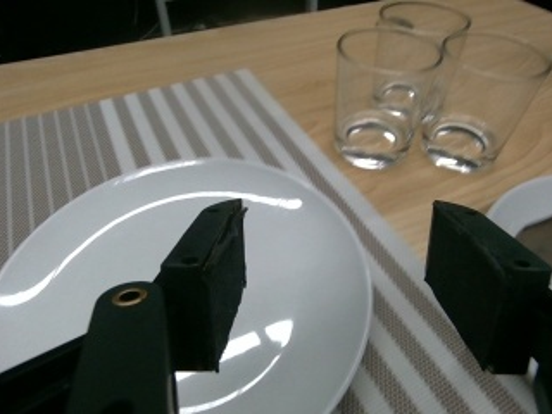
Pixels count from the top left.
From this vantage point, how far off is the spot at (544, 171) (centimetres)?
roughly 28.9 cm
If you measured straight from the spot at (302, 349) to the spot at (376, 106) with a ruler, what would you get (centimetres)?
roughly 16.3 cm
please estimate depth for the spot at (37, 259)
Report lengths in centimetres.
roughly 22.1 cm
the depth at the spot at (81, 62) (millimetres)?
roughly 418 mm
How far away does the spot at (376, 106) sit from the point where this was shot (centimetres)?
roughly 25.0 cm
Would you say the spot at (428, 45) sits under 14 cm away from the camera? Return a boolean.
false
